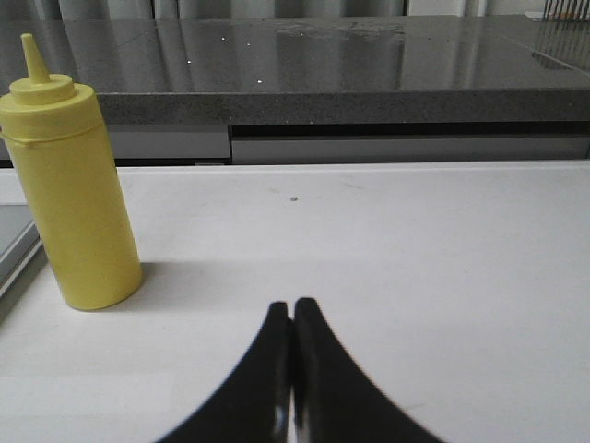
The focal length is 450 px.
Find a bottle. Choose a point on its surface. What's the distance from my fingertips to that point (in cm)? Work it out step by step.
Where the fingertips would meet: at (303, 335), depth ≈ 11.7 cm
Bottle: at (53, 129), depth ≈ 28.1 cm
Ahead = object depth - fingertip depth = 28.1 - 11.7 = 16.4 cm
Right of the fingertips ≈ -14.9 cm
Down from the fingertips ≈ -8.2 cm
Distance = sqrt(ahead^2 + right^2 + down^2) = sqrt(16.4^2 + (-14.9)^2 + (-8.2)^2) = 23.6 cm
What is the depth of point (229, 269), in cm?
39.9
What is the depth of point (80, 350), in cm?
32.0
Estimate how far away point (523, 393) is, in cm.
28.3
